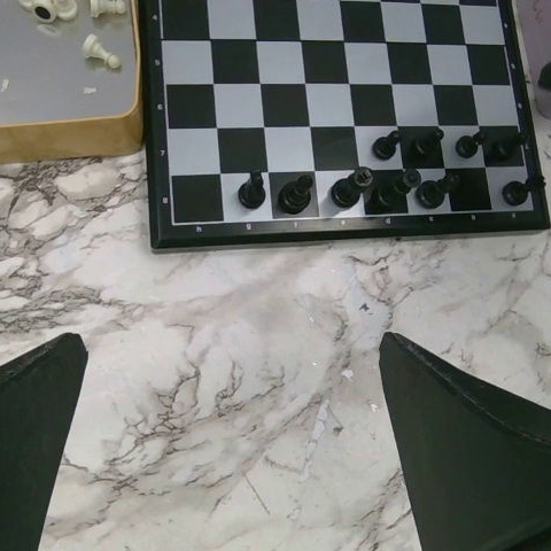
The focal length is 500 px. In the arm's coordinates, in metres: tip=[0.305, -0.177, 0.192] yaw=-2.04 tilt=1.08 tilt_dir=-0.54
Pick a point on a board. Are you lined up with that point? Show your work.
Board: pixel (285, 79)
Where the gripper would land if lowered straight down: (205, 366)
Gap right in the picture ~ 0.050 m
Gap up in the picture ~ 0.193 m
Picture right, in the arm's axes = (cos(yaw), sin(yaw)) = (cos(-2.04), sin(-2.04)) = (-0.452, -0.892)
Picture up, in the arm's axes = (-sin(yaw), cos(yaw)) = (0.892, -0.452)
Move = gap right * picture right + gap up * picture up = 0.050 * (-0.452, -0.892) + 0.193 * (0.892, -0.452) = (0.150, -0.132) m
Target = tip + move = (0.305, -0.177) + (0.150, -0.132) = (0.455, -0.309) m
Length of the move = sqrt(0.150**2 + (-0.132)**2) = 0.200 m
Lined up (within 0.02 m)? 0.200 >= 0.02, so no
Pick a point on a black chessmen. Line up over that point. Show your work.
Black chessmen: pixel (295, 192)
Where the gripper would land if lowered straight down: (205, 366)
Gap right in the picture ~ 0.054 m
Gap up in the picture ~ 0.107 m
Picture right, in the arm's axes = (cos(yaw), sin(yaw)) = (cos(-2.04), sin(-2.04)) = (-0.452, -0.892)
Picture up, in the arm's axes = (-sin(yaw), cos(yaw)) = (0.892, -0.452)
Move = gap right * picture right + gap up * picture up = 0.054 * (-0.452, -0.892) + 0.107 * (0.892, -0.452) = (0.071, -0.097) m
Target = tip + move = (0.305, -0.177) + (0.071, -0.097) = (0.376, -0.274) m
Length of the move = sqrt(0.071**2 + (-0.097)**2) = 0.120 m
Already lined up (within 0.02 m)? 0.120 >= 0.02, so no
